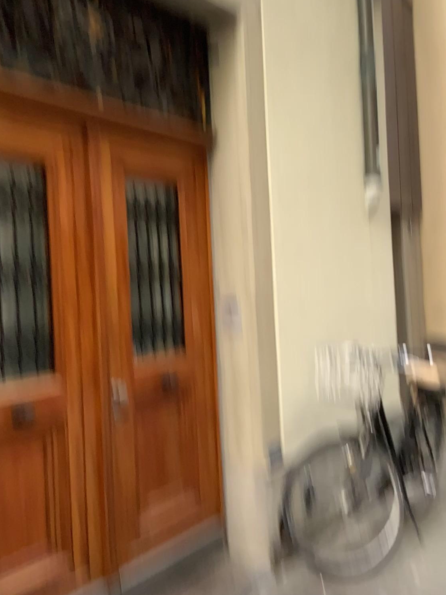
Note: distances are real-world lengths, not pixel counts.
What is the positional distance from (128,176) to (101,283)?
53 centimetres

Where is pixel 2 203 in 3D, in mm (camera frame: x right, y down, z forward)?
(-848, -363, 2458)

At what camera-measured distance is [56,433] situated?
263cm

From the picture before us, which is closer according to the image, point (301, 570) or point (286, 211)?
point (301, 570)

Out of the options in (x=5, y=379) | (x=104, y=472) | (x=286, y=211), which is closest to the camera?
(x=5, y=379)

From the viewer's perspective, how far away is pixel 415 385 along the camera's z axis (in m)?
4.10

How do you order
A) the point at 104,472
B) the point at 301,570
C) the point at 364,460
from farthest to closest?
the point at 364,460, the point at 301,570, the point at 104,472

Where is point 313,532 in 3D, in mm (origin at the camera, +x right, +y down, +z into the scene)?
(469, 1210, 3349)

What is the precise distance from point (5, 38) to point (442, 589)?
3032mm

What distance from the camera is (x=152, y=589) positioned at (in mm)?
2929

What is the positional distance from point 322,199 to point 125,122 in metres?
1.49

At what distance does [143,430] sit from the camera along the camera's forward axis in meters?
3.07

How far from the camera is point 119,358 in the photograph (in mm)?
2827

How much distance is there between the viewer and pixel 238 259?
3.31 metres

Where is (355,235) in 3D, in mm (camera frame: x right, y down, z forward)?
(897, -416, 4308)

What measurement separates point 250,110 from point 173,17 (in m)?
0.64

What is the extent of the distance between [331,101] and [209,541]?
271 cm

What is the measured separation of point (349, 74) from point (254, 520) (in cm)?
290

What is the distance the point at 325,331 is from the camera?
156 inches

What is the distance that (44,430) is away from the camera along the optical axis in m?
2.58

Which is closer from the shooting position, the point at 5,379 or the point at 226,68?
the point at 5,379

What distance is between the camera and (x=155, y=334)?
3.15 m
